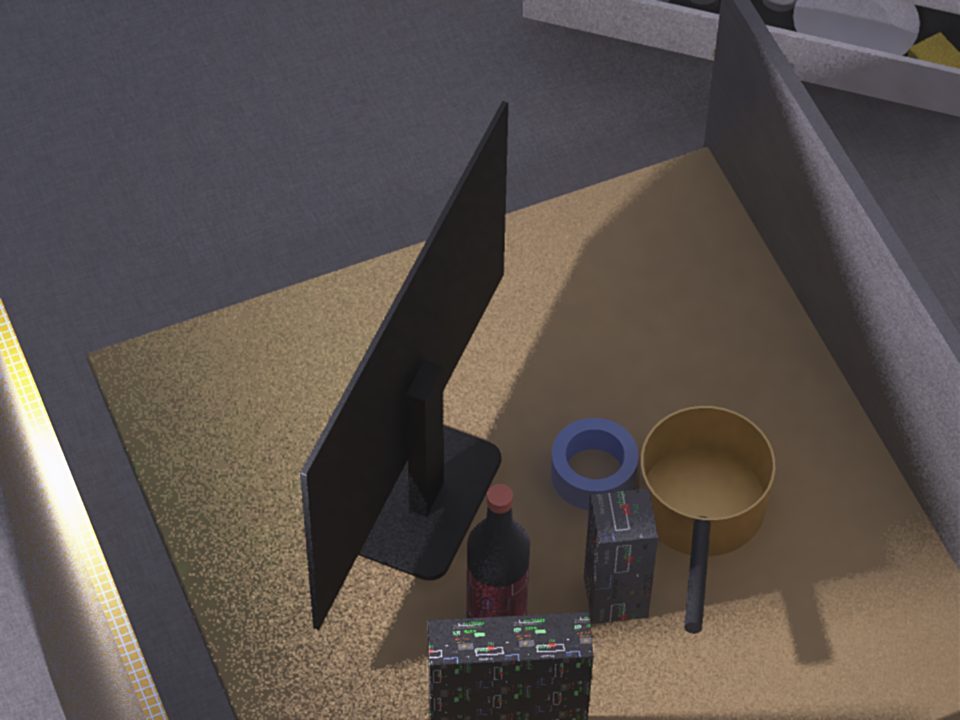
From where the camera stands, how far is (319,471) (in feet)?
10.181

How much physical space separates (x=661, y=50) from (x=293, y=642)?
195.3 centimetres

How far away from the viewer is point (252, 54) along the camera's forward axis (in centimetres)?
509.8

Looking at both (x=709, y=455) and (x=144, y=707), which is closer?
(x=144, y=707)

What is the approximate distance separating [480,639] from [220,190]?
6.221 ft

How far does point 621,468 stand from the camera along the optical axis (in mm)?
3572

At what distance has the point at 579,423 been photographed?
361.0 cm

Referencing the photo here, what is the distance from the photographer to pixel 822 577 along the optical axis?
354.0 centimetres

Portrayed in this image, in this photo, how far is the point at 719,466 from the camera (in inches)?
142.79

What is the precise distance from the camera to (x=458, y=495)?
359.2 cm

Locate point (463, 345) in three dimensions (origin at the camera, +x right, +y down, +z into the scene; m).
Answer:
(-0.021, -0.019, 3.563)

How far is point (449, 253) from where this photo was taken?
3.329 metres

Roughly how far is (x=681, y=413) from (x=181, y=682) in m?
1.172

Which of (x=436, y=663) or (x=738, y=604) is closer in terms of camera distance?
(x=436, y=663)

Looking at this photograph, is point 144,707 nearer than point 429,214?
Yes

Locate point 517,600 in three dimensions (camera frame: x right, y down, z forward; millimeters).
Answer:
(46, 293, 3402)

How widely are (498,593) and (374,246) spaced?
1.576 metres
